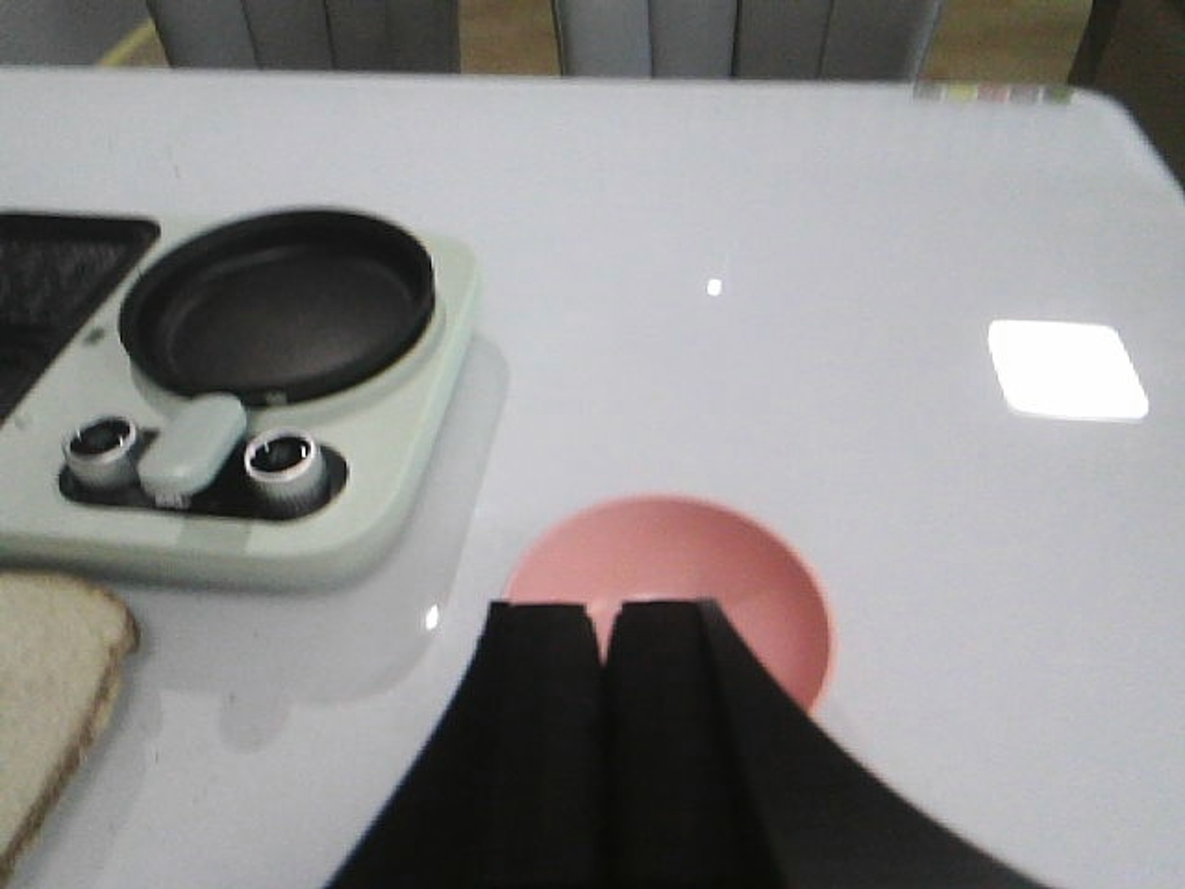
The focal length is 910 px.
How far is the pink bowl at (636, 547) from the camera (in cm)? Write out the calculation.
Physical span ≈ 12.7 cm
Edge pixels: (534, 544), (831, 626)
Span in pixels = √((831 - 534)² + (626 - 544)²) = 308 px
Distance from the camera = focal length · physical span / span in pixels = 910 · 12.7 / 308 = 37.5 cm
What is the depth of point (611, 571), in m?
0.417
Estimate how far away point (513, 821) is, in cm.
7.5
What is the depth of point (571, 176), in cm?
72.5
